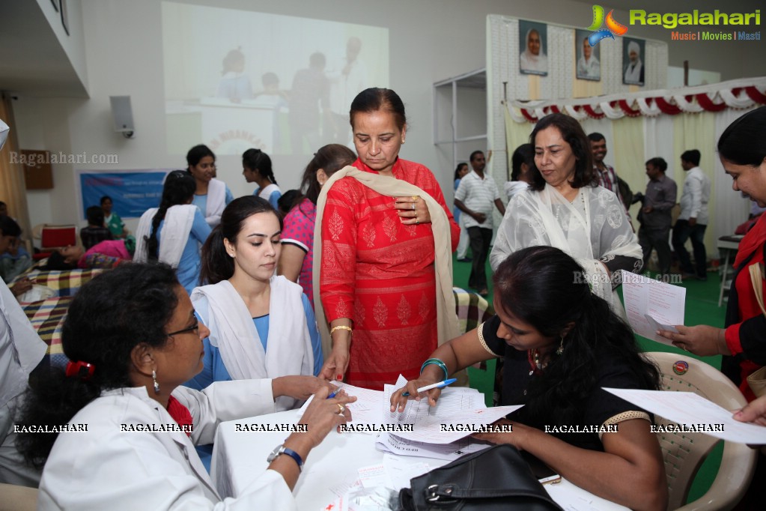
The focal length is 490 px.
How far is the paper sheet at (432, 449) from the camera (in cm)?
118.3
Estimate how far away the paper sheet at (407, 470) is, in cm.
111.0
